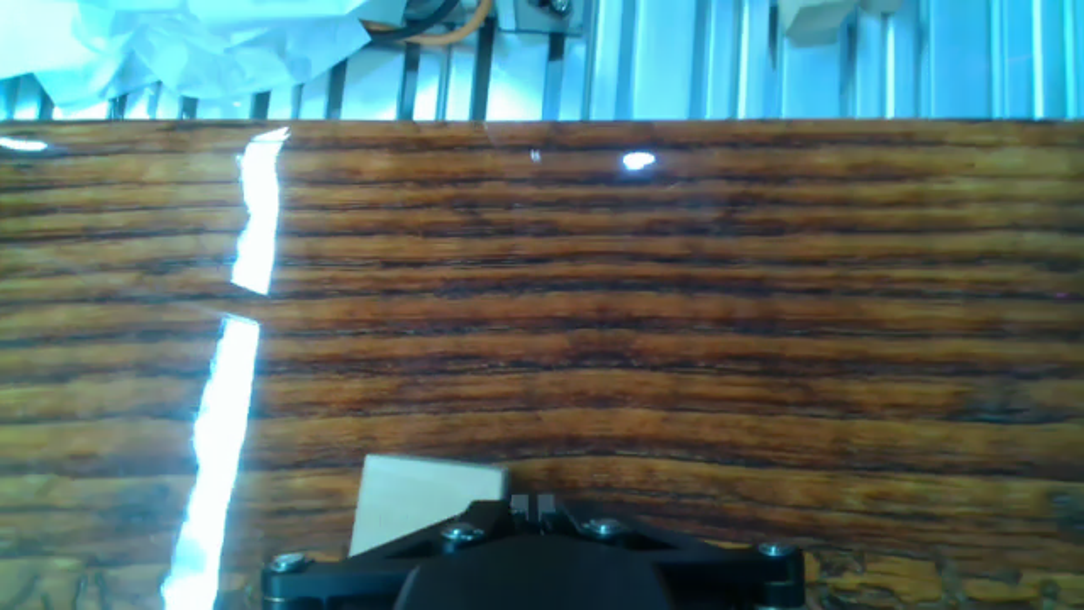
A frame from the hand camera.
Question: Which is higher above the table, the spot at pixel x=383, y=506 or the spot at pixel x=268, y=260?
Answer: spot at pixel x=383, y=506

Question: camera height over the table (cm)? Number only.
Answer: 39.5

